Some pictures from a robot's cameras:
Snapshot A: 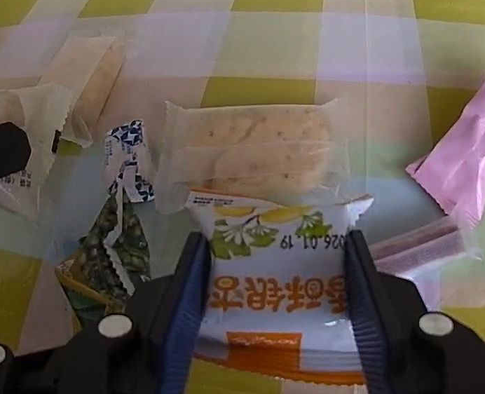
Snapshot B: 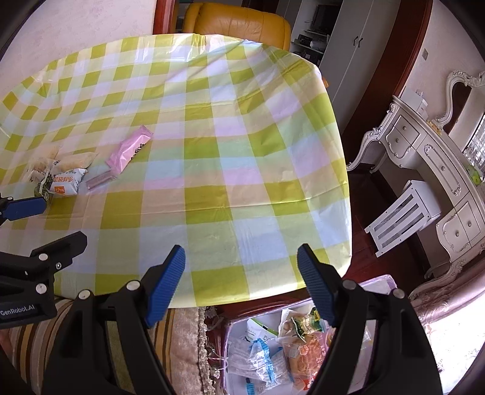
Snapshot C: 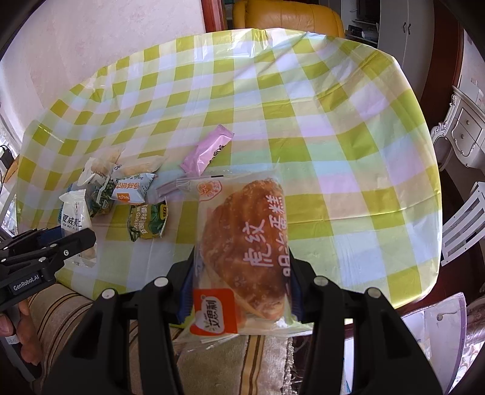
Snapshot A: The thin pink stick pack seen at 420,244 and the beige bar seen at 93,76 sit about 17.3 cm from each other.
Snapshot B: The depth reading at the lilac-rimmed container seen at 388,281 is 23.9 cm.
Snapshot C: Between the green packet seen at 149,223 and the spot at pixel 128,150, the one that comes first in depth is the green packet seen at 149,223.
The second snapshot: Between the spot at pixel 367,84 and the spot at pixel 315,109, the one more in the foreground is the spot at pixel 315,109.
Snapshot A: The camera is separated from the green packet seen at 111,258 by 13.9 cm.
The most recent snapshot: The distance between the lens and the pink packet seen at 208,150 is 24.1 cm.
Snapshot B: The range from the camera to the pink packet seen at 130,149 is 23.7 cm.
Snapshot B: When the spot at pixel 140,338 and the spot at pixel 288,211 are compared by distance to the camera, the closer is the spot at pixel 140,338.
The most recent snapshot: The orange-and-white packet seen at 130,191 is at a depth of 20.6 cm.
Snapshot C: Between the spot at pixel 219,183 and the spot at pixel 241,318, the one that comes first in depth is the spot at pixel 241,318.
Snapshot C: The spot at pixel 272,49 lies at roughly 38.6 cm from the camera.
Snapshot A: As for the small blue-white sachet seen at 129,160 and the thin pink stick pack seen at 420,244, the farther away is the small blue-white sachet.
